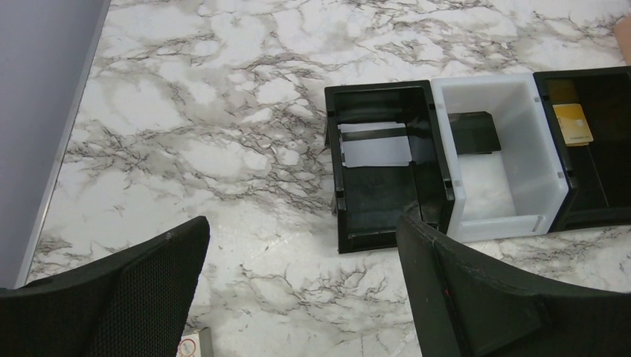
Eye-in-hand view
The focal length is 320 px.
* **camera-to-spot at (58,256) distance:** 14.9 inches.
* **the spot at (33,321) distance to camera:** 2.2 inches.
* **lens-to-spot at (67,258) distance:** 14.8 inches.
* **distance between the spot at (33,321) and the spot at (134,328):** 1.4 inches.
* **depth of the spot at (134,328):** 3.4 inches.
